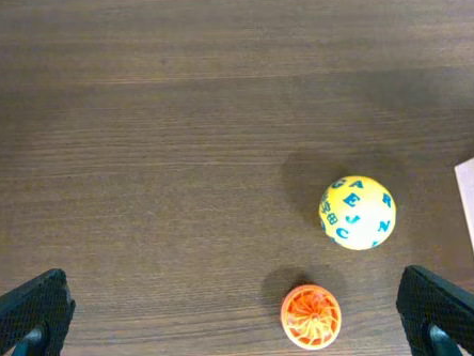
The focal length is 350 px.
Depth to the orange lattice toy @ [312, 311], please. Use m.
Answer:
~0.298 metres
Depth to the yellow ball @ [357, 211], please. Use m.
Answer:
~0.290 metres
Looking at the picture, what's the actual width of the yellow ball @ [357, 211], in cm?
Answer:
~6.3 centimetres
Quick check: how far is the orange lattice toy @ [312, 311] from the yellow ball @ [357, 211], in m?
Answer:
~0.095 metres
